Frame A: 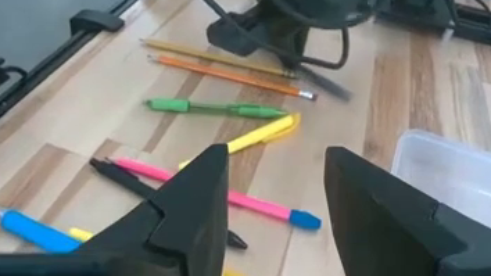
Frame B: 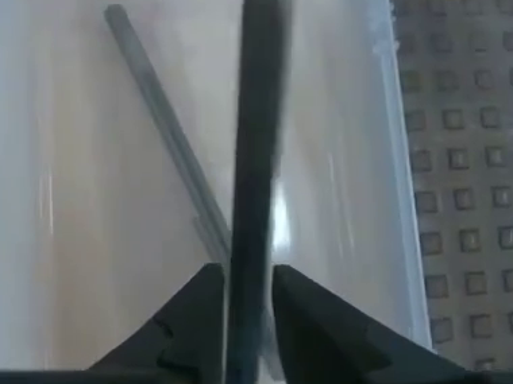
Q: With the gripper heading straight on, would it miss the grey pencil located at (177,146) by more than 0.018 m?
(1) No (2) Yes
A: 2
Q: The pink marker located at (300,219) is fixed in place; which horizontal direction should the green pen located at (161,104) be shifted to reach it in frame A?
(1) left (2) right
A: 2
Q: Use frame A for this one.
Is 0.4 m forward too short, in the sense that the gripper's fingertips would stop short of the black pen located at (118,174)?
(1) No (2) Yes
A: 1
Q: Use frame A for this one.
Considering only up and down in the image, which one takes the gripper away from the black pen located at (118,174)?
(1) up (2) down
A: 1
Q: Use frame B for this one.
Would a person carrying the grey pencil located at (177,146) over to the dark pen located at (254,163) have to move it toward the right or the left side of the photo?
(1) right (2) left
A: 1
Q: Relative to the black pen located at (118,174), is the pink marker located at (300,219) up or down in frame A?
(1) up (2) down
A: 2
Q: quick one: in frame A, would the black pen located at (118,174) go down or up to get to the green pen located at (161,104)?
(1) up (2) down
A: 1
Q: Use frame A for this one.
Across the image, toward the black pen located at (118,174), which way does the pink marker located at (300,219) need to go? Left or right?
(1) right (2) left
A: 2
